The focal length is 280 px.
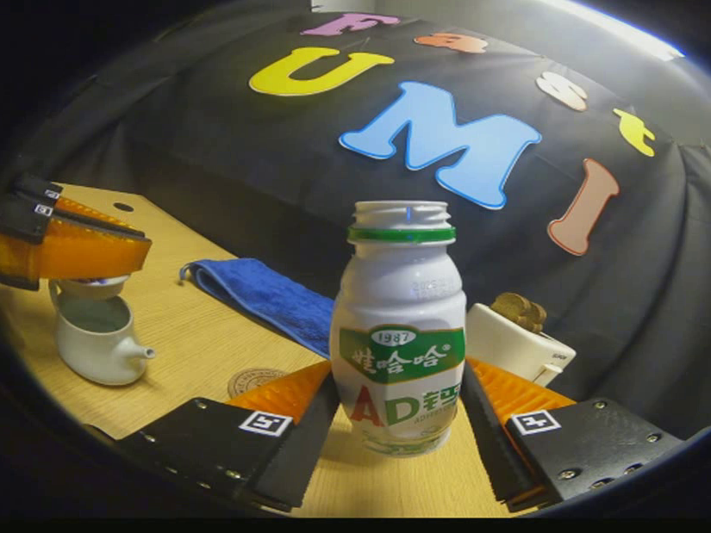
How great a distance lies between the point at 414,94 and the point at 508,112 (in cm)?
23.8

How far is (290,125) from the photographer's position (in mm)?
601

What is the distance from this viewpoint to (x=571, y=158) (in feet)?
1.682

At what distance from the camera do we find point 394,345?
0.315ft

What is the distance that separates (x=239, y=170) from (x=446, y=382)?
2.246ft

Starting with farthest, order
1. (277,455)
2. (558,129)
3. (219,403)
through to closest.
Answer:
(558,129)
(219,403)
(277,455)

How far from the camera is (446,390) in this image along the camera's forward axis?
105mm

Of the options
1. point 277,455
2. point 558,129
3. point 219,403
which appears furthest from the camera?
point 558,129

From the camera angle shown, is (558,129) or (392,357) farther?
(558,129)

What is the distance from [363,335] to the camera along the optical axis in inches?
3.94

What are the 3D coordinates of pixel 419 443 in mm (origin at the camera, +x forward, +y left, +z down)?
(110, -30, 97)

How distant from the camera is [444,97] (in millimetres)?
554

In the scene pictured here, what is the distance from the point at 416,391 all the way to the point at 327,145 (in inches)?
24.97

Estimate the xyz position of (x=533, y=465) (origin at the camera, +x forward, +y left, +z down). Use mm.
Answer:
(46, -47, 60)

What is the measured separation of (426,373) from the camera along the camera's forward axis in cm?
9.9

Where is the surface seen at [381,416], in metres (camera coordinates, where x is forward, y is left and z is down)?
(0.104, -0.010, 0.072)

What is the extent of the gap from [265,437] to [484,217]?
24.08 inches

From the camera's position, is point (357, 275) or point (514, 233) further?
point (514, 233)

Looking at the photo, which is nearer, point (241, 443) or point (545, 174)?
point (241, 443)

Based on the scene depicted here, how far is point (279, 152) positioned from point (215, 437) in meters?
0.676

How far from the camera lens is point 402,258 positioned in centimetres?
9.8

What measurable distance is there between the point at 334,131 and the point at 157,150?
47.7cm

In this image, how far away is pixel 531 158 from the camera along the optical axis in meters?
0.533
